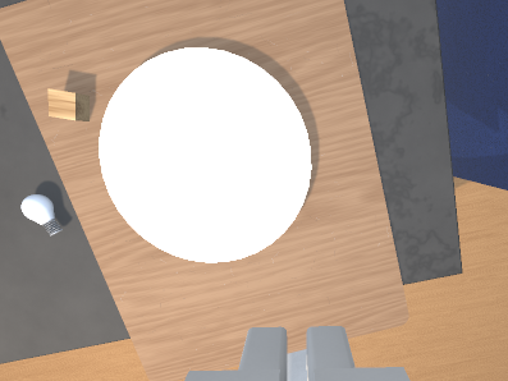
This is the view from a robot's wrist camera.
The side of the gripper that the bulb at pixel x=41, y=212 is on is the left.
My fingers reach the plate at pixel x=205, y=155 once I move 3.6 inches left, 2.3 inches up and 11.3 inches forward.
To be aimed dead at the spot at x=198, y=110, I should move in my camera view up.
